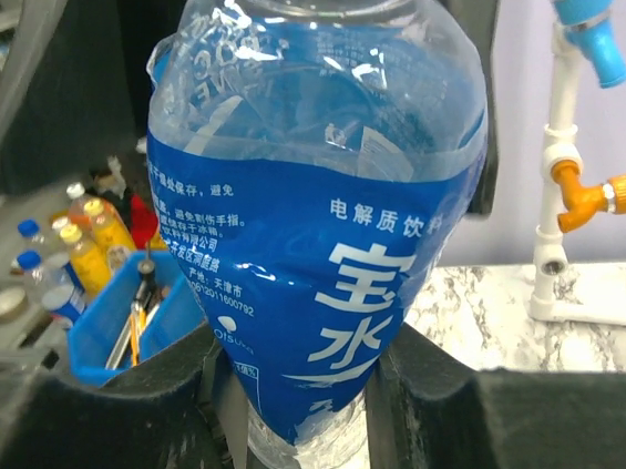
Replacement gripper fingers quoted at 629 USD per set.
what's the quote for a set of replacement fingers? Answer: The quote is 629 USD per set.
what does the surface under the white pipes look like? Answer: It's a pale, marble-like surface with darker speckles and veining.
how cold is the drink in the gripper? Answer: Can't tell from a photo.
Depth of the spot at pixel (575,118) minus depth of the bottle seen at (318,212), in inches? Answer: Around 21.9 inches, I think.
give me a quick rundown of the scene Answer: A gripper is holding a clear bottle with a blue label and white Chinese text up close to the camera. Behind it on the left are more bottles and a blue bin with tools or similar items in it. On the right, white pipes with orange and blue fittings stand by a marble-patterned surface.
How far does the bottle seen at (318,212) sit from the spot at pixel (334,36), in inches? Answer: Just about 1.0 inches.
